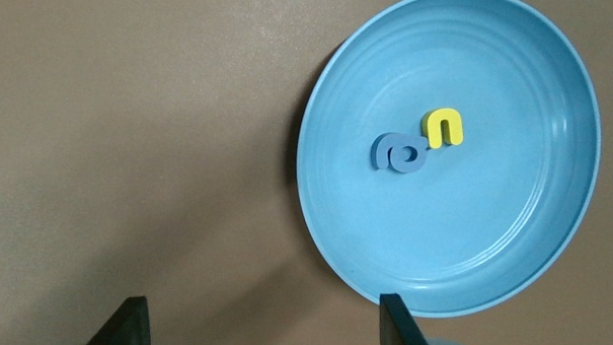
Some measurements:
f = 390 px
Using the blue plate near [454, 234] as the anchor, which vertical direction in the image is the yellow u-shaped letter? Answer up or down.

up

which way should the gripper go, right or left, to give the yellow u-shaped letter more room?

left

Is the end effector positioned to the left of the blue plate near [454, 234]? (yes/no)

yes

